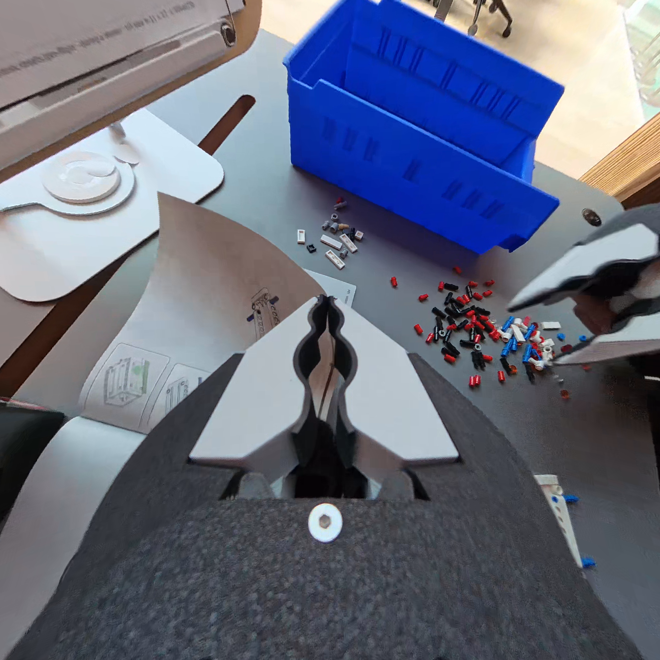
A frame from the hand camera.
What distance is point 317,441 from the camera at (m)?
=> about 0.221 m
Which sits in front relative to the camera, point 353,381 or point 239,159?
=> point 353,381
Tell me if point 67,620 is nearer to the camera than 0.1 m.
=> yes
What's the range from the camera to point 258,179 (m)?
=> about 0.321 m
Which one is more distant from the lens: point 563,181 or point 134,94?
=> point 563,181
From point 258,179, how far is point 67,620 (m)?
=> about 0.357 m
